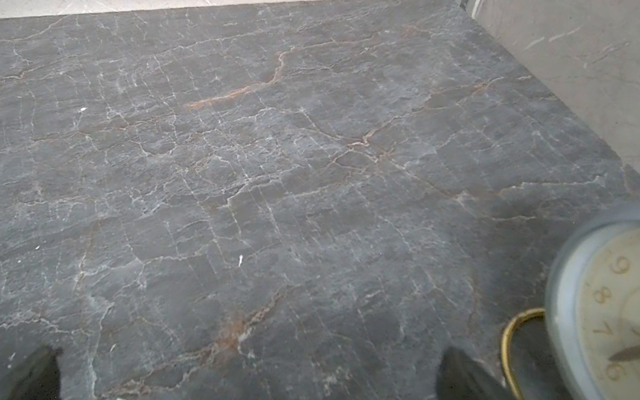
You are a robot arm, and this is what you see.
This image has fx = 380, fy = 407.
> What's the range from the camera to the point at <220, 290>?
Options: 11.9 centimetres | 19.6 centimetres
19.6 centimetres
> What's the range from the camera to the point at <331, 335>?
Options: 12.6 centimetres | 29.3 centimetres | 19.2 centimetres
19.2 centimetres
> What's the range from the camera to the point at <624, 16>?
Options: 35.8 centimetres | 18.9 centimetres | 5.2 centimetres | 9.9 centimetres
35.8 centimetres
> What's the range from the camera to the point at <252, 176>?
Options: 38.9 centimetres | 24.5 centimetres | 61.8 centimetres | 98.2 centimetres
24.5 centimetres
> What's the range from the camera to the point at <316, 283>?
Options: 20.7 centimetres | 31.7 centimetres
20.7 centimetres
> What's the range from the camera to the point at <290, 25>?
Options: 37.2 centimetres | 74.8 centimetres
37.2 centimetres
